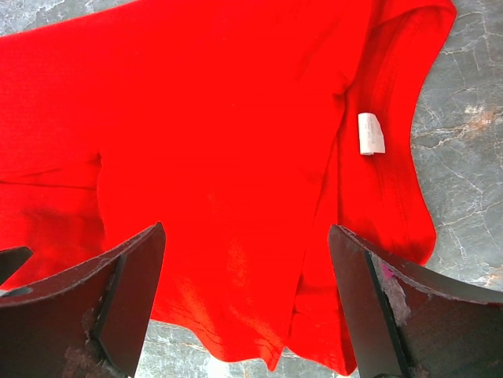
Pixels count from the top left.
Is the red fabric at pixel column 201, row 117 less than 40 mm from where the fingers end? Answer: no
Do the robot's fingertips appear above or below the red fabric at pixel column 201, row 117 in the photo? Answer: below
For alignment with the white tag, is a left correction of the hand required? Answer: no
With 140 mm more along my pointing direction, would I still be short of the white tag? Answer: no
